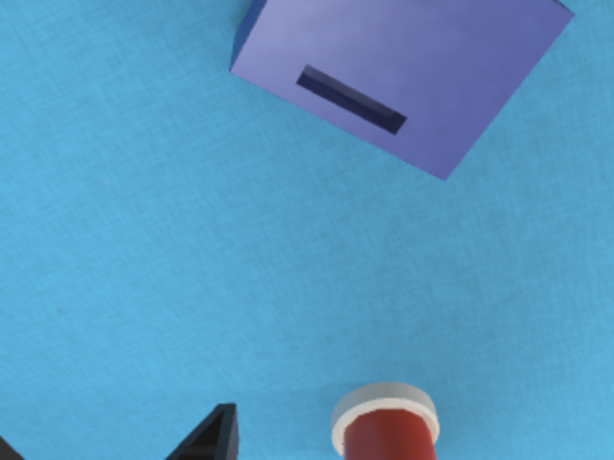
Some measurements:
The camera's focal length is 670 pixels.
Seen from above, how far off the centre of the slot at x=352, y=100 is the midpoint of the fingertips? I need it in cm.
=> 5
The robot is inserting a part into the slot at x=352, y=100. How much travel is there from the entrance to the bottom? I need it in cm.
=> 2
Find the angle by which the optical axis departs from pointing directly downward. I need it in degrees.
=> 35
